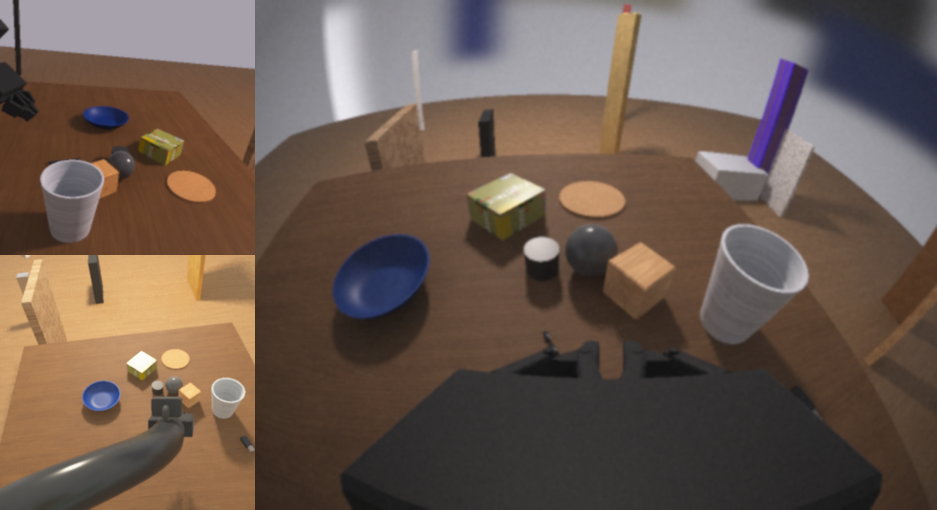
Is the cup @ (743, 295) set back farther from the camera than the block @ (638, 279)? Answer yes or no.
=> no
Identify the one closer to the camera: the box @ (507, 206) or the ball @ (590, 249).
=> the ball
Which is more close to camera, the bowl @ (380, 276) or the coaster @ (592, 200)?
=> the bowl
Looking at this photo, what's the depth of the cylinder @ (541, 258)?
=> 306mm
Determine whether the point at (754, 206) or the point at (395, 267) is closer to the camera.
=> the point at (395, 267)
